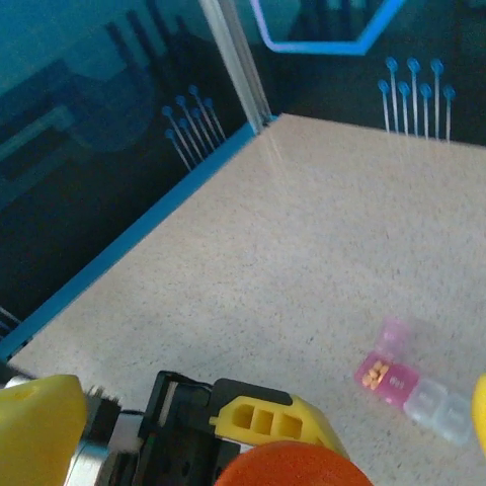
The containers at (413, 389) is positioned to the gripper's right.
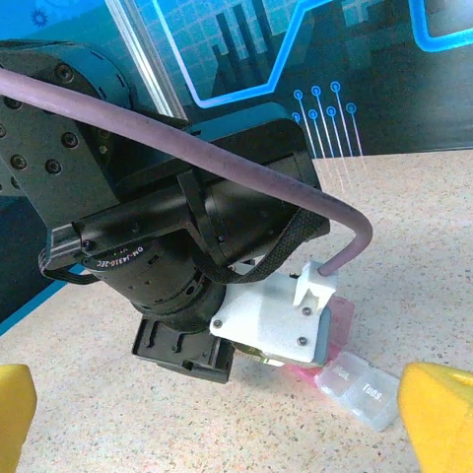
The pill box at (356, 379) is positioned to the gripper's right.
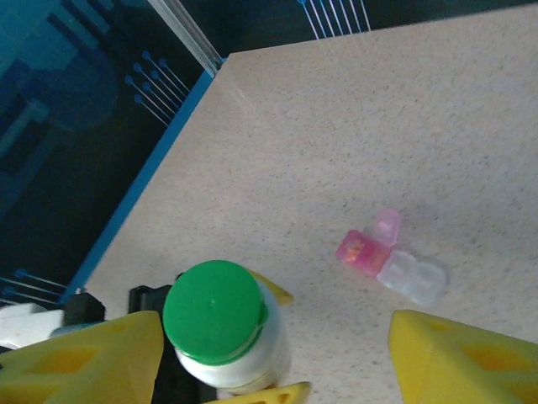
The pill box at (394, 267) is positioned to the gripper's right.
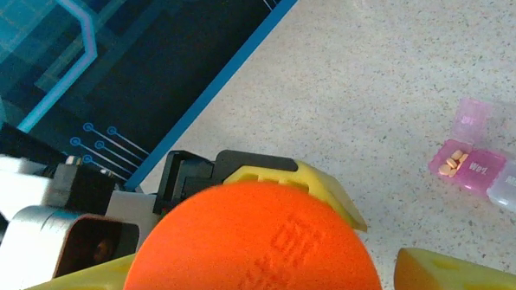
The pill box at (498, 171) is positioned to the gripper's right.
